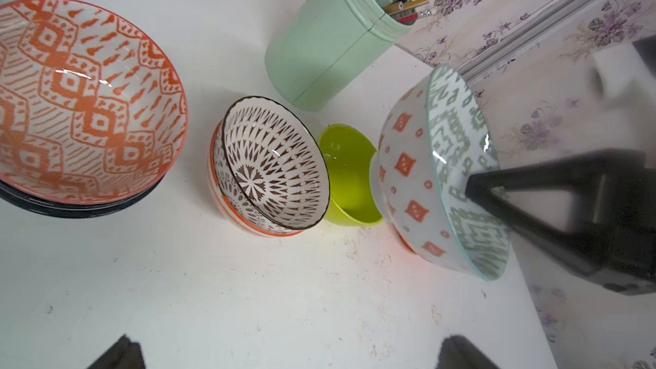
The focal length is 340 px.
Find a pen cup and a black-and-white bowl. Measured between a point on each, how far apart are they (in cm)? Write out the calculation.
Pen cup: at (333, 39), depth: about 35.2 cm
Black-and-white bowl: at (268, 165), depth: about 32.3 cm
Offset in the image plane: about 14.0 cm
Depth offset = 35.2 - 32.3 = 2.9 cm
Straight-line distance = sqrt(offset in the image plane^2 + depth offset^2) = sqrt(14.0^2 + 2.9^2) = 14.3 cm
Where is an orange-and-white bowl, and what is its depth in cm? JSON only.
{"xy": [65, 101], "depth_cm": 22.6}
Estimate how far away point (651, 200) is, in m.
0.166
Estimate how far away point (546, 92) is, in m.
0.744
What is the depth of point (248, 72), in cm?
40.7
